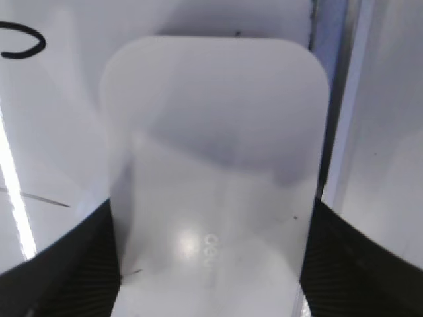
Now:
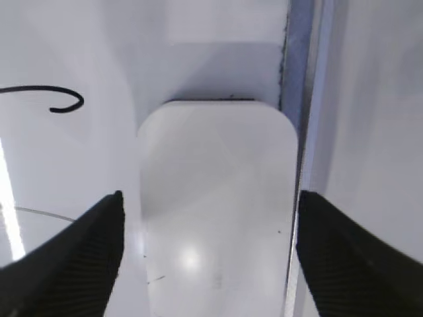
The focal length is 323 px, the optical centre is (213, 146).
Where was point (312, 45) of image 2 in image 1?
out of view
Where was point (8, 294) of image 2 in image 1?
on the gripper
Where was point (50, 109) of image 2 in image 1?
[2, 54]
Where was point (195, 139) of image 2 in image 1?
[195, 89]
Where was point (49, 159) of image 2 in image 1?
[6, 122]
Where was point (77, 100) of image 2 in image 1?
[37, 40]
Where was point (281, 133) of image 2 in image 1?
[315, 82]
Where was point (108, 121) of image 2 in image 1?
[80, 71]
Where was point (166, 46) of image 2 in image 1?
out of view
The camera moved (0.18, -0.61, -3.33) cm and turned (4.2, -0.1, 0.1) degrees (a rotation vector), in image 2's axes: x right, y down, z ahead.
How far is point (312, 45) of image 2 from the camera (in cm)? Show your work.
Match in image 1: out of view, so can't triangulate
Estimated depth ≈ 14.1 cm
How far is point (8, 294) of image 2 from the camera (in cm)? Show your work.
Match in image 1: it moves with the camera, so can't triangulate
Estimated depth ≈ 6.2 cm
